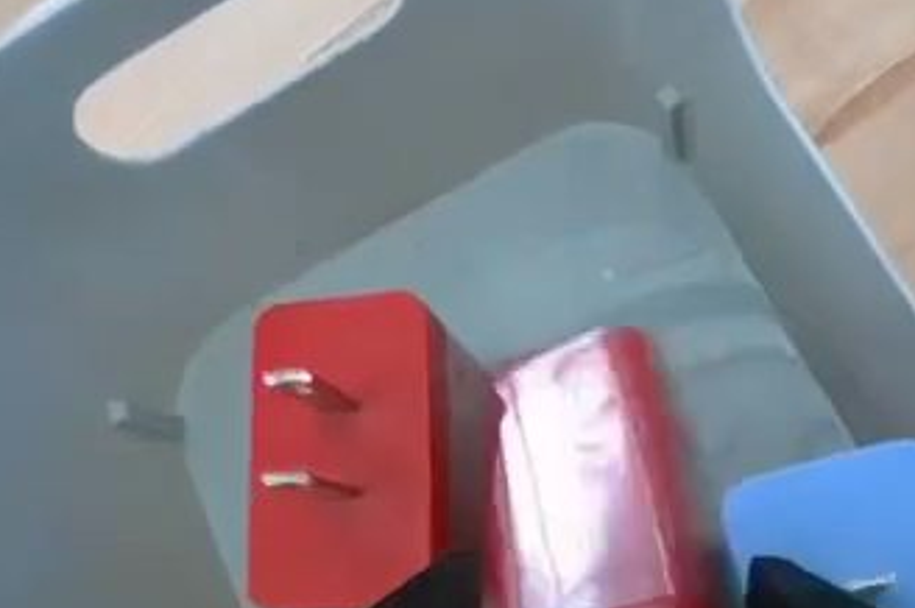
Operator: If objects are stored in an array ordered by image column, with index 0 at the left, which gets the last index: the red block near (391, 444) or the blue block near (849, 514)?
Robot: the blue block
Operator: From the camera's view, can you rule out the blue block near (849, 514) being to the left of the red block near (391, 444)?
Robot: yes
